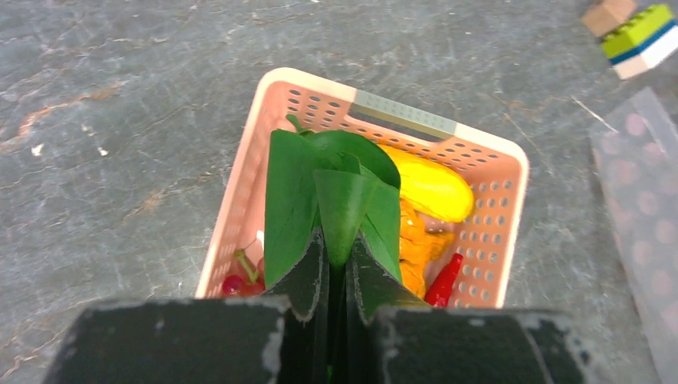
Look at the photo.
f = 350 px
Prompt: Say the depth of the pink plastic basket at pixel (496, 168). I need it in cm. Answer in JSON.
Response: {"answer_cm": 28.5}

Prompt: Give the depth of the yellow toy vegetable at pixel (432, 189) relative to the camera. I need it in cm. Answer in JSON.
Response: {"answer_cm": 28.9}

